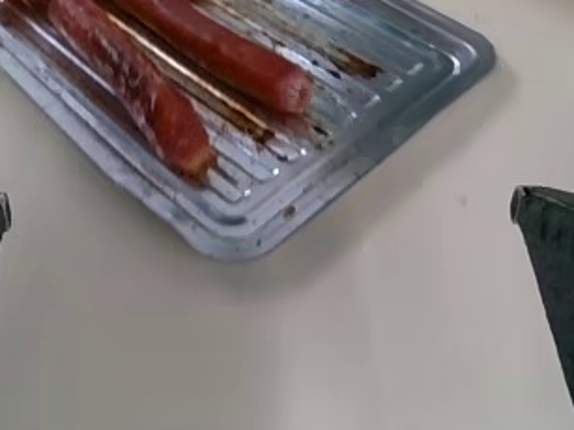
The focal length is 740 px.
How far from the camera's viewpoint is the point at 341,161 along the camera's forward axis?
0.795 ft

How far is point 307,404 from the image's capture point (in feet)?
0.639

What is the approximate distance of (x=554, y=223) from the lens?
0.098m

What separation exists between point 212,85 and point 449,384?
5.01 inches

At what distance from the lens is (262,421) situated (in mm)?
192

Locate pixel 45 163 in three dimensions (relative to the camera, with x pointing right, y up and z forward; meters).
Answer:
(-0.082, 0.017, 0.245)

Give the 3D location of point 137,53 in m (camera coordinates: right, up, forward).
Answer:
(-0.052, 0.056, 0.248)

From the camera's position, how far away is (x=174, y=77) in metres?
0.261

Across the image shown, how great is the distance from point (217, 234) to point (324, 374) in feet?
0.171

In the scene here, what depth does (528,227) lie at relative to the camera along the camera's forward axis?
0.105 meters

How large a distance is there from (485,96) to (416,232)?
0.238 feet

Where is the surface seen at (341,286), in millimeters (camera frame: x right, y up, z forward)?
(15, -20, 216)

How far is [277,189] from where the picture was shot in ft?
0.766

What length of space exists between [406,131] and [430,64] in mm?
39

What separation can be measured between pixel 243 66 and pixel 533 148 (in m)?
0.102

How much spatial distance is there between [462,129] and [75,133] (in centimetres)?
13.2

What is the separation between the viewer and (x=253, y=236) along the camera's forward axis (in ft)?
0.730

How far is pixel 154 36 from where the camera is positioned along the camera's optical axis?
27.6 centimetres
